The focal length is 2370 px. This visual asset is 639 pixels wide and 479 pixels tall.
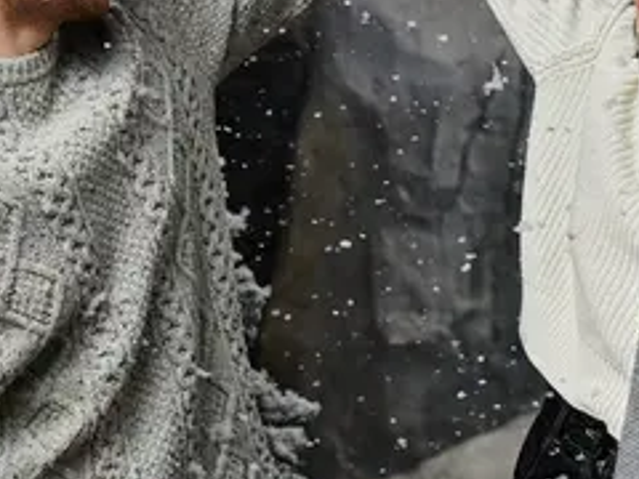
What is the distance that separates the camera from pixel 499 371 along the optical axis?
222 inches

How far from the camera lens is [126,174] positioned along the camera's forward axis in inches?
109

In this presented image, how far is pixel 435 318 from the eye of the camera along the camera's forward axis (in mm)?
5638

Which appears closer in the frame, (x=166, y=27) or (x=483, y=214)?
(x=166, y=27)

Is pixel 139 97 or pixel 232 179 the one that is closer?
pixel 139 97

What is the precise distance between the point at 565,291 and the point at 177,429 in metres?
0.53

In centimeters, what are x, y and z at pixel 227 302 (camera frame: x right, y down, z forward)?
(-11, 8, 291)

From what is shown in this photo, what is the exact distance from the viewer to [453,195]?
5593 millimetres

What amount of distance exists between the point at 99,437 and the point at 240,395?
0.22 m

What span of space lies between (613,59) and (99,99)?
24.9 inches

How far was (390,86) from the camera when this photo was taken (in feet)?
18.3

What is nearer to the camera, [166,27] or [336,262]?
[166,27]

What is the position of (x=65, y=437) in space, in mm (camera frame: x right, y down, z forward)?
(-288, 224, 2708)

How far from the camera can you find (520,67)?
5554 millimetres

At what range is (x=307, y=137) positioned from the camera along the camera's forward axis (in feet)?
18.2

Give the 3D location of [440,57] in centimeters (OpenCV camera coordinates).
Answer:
(28, -43, 554)

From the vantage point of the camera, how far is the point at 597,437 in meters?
2.97

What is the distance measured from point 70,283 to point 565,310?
2.10ft

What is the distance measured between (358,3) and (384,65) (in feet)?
0.51

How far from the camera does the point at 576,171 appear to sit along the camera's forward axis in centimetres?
293

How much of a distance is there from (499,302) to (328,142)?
1.82 ft
